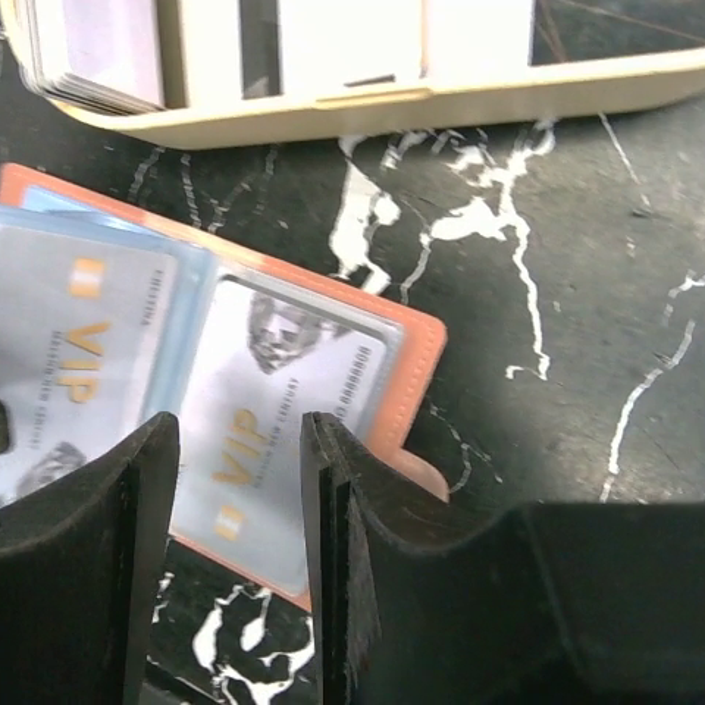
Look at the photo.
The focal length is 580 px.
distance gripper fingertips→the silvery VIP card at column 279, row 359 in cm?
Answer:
around 3.1 centimetres
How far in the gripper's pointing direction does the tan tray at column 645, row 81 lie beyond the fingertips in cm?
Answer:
around 2.8 centimetres
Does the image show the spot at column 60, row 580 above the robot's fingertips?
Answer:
no
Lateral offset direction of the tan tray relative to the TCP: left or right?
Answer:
right
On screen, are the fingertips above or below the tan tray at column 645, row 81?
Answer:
below
